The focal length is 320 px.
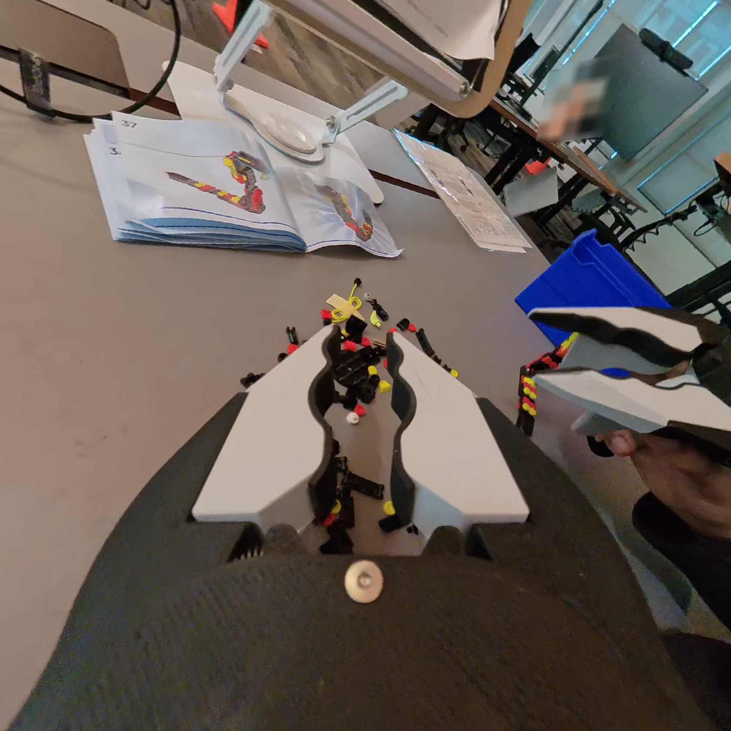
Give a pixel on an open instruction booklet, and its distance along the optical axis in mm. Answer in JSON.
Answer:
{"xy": [203, 190], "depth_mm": 232}

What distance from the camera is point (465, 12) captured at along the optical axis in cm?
26.8

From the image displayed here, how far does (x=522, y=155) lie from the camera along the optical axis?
109.41 inches

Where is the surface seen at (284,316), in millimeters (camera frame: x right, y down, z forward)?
(-60, -36, 236)

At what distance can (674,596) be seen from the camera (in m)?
0.294

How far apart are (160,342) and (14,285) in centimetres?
6.8

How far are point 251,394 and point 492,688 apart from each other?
0.265 ft

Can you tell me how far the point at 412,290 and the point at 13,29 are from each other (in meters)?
0.379

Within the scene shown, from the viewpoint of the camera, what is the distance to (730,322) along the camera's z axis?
1.406 m

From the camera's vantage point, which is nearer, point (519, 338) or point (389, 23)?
point (389, 23)

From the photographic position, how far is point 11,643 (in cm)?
10.7

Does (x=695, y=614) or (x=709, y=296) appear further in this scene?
(x=709, y=296)

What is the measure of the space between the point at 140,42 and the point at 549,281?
20.93 inches

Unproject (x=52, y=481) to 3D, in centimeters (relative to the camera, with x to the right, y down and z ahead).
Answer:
(-12.8, 4.7, 13.2)

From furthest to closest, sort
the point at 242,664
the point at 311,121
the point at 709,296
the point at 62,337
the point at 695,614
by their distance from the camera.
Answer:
1. the point at 709,296
2. the point at 311,121
3. the point at 695,614
4. the point at 62,337
5. the point at 242,664

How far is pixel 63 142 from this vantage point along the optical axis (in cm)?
21.8

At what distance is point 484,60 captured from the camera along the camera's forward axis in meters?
0.306

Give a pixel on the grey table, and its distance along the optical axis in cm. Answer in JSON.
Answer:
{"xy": [113, 354], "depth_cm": 16.7}

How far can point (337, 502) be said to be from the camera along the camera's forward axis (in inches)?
7.18

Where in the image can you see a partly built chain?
(528, 389)
